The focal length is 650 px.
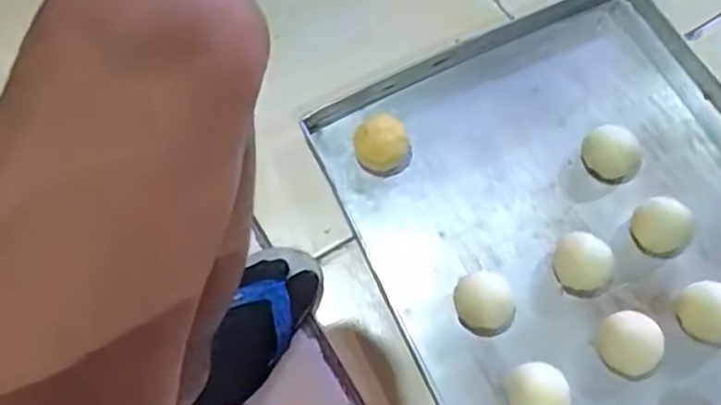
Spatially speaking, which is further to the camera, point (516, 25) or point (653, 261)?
point (516, 25)

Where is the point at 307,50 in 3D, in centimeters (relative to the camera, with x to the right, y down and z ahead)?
(-6.8, -19.5, 82.7)

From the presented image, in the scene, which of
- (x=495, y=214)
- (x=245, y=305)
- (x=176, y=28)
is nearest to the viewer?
(x=176, y=28)

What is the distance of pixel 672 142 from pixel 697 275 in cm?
16.0

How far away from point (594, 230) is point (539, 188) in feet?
0.246

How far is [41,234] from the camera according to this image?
0.269 meters

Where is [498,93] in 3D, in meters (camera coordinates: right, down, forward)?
(0.165, -0.129, 0.771)

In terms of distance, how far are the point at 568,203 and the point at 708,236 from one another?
0.147m

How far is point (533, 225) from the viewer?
2.306 feet

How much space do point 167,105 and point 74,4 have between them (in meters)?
0.059

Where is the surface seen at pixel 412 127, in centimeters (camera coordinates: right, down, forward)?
(6.1, -8.8, 75.6)

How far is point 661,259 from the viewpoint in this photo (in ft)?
2.218

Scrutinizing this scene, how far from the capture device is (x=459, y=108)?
769mm

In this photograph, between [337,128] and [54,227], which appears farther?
[337,128]

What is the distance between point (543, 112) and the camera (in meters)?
0.763

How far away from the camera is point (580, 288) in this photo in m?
0.666

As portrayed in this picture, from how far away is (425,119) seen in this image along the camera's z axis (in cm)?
76.3

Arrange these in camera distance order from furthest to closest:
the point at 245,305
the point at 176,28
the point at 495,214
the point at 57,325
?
the point at 495,214
the point at 245,305
the point at 57,325
the point at 176,28

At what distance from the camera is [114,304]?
289 millimetres

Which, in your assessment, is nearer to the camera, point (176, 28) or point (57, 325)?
point (176, 28)

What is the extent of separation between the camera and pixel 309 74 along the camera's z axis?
0.812m

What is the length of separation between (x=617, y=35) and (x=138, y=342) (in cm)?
68.1

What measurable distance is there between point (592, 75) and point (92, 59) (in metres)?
0.639
